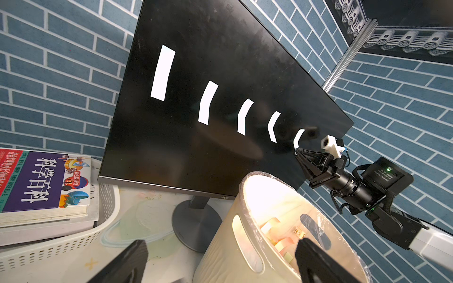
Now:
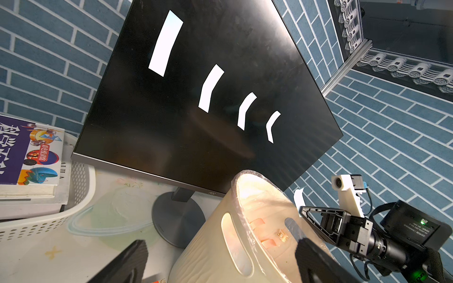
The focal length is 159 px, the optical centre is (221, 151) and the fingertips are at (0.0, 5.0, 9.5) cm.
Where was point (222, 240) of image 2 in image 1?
[234, 241]
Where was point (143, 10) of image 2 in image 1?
[141, 50]
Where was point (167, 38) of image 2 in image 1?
[163, 68]
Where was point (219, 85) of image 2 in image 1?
[215, 98]
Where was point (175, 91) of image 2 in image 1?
[177, 110]
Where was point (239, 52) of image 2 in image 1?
[229, 65]
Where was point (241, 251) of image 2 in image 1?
[252, 250]
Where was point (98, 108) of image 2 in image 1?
[114, 135]
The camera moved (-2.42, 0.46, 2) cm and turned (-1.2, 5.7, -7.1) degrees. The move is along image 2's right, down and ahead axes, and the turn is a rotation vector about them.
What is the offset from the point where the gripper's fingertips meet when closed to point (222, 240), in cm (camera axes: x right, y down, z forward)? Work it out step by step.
In image 1: (234, 241)
Lens distortion: small, but non-square pixels can throw off triangulation
Depth by eye ≈ 26.5 cm
Right of the camera ≈ 0.2 cm
Down from the camera ≈ 13.8 cm
From the fingertips = (right, down, depth) − fingertips = (0.2, 13.8, 26.5) − (0.0, 5.0, 9.5) = (0.2, 8.8, 17.0) cm
Is that point where the fingertips would close? no
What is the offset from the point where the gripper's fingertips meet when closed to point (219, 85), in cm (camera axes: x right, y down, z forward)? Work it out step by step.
In image 1: (215, 98)
Lens distortion: small
Without the rotation = (215, 98) rotated by (1.2, -5.7, 7.1) degrees = (206, 93)
Disparity in x = 206 − 219 = -13 px
Pixels from centre = 206 − 221 = -15 px
Depth = (focal length × move right − pixels from centre × move ahead) / disparity = (159 × (-2.42) − (-15) × 2) / (-13) = (-384.78 − (-30)) / (-13) = -354.78 / (-13) = 27.3 cm
Right of the camera ≈ -0.4 cm
Down from the camera ≈ -10.6 cm
From the fingertips = (right, down, depth) − fingertips = (-0.4, -10.6, 27.3) − (0.0, 5.0, 9.5) = (-0.4, -15.6, 17.8) cm
Is that point where the fingertips would close? no
